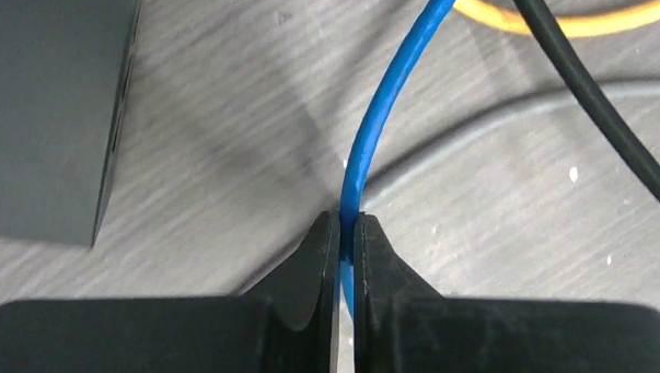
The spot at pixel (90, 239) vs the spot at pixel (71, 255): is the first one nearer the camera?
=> yep
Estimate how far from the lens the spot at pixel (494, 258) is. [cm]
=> 19.8
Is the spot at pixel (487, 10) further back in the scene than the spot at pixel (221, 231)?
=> nope
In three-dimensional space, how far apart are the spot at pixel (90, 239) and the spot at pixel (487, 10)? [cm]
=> 12.7
